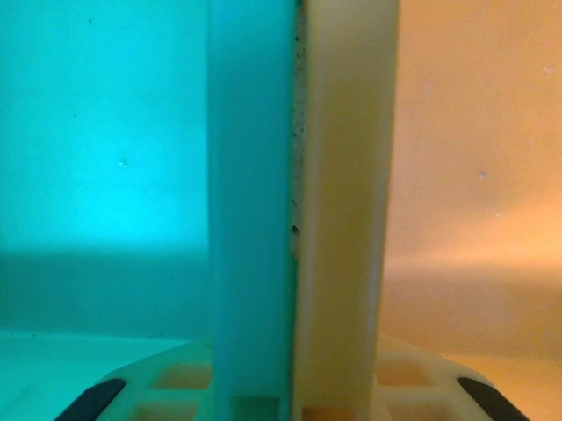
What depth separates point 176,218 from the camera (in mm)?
119

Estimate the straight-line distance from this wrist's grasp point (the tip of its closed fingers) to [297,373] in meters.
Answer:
0.043

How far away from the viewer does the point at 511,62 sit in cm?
11.0

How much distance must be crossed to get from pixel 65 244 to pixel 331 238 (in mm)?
114

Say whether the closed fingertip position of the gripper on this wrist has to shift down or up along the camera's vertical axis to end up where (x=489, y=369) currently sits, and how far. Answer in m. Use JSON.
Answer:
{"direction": "down", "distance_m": 0.020}

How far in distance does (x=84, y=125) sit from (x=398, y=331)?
132 mm

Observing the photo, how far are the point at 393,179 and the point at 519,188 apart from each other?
1.66 inches

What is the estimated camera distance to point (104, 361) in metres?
0.117

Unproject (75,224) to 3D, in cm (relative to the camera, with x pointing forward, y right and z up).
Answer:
(12.2, -7.4, -0.4)

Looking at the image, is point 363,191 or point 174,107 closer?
point 363,191

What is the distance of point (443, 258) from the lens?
0.119m

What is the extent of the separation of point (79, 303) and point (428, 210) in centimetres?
13.0

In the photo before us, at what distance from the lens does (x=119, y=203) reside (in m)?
0.120

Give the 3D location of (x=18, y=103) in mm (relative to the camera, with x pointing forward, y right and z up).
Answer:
(117, -91, 38)

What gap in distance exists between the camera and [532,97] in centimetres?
11.1

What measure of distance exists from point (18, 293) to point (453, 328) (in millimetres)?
159

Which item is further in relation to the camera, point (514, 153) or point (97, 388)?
point (514, 153)

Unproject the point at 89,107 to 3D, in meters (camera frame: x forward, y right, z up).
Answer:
(0.116, -0.066, 0.036)

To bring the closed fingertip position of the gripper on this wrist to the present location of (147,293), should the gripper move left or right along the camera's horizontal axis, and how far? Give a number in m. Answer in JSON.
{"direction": "left", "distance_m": 0.050}

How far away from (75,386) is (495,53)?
17.2 centimetres

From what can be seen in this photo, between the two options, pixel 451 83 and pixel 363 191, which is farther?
pixel 451 83

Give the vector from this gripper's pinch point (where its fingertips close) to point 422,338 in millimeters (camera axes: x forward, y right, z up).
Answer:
(30, 49, -10)

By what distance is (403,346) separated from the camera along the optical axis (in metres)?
0.074

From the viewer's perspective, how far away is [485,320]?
0.120 metres

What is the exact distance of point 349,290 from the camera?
0.158 ft
